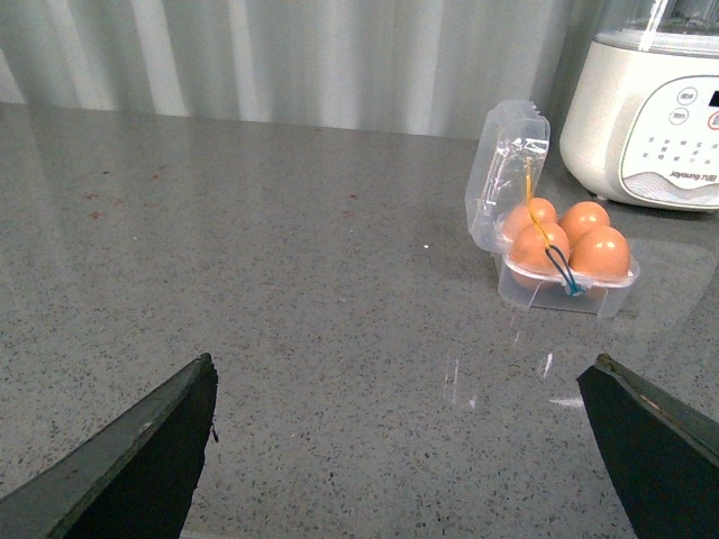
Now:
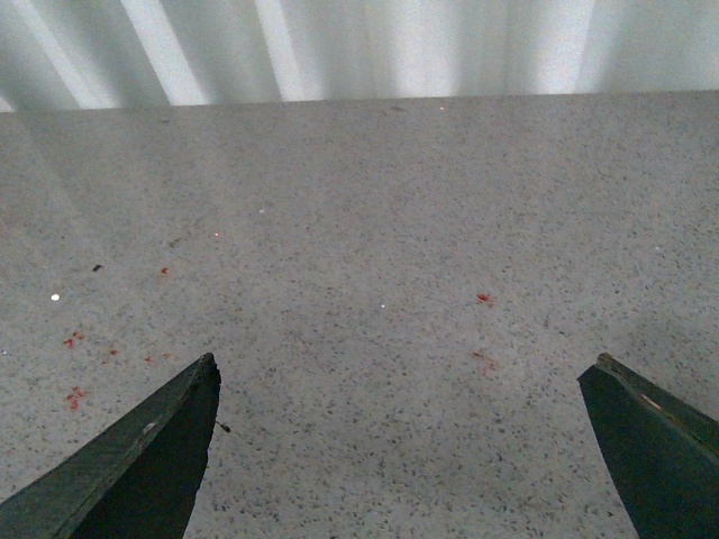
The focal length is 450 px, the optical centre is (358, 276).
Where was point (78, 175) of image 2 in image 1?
[84, 136]
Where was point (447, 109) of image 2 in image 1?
[350, 138]
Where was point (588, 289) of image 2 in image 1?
[410, 198]
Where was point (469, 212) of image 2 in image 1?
[352, 170]
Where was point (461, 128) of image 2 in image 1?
[356, 141]
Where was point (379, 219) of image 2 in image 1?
[297, 168]
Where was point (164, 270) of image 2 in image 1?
[154, 176]
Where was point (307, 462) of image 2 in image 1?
[243, 238]
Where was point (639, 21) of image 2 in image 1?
[461, 96]
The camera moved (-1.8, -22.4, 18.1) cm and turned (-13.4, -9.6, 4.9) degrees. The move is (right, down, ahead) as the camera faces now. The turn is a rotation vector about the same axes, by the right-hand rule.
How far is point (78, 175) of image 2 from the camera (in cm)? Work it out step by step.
In image 1: (84, 136)
Lens distortion: small
Without the rotation = (84, 136) rotated by (13.4, 9.6, -4.9) degrees = (143, 50)
Parallax in y = 50 - 175 = -125 px
Pixels from centre = 50 - 276 = -226 px
Depth = (focal length * move down - pixels from centre * move ahead) / parallax = (450 * (-22.4) - (-226) * 18.1) / (-125) = (-10080 - (-4090.6)) / (-125) = -5989.4 / (-125) = 47.9 cm
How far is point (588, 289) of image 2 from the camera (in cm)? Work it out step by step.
In image 1: (410, 198)
Lens distortion: small
Without the rotation = (410, 198) rotated by (13.4, 9.6, -4.9) degrees = (483, 70)
Parallax in y = 70 - 289 = -219 px
Pixels from centre = 70 - 276 = -206 px
Depth = (focal length * move down - pixels from centre * move ahead) / parallax = (450 * (-22.4) - (-206) * 18.1) / (-219) = (-10080 - (-3728.6)) / (-219) = -6351.4 / (-219) = 29.0 cm
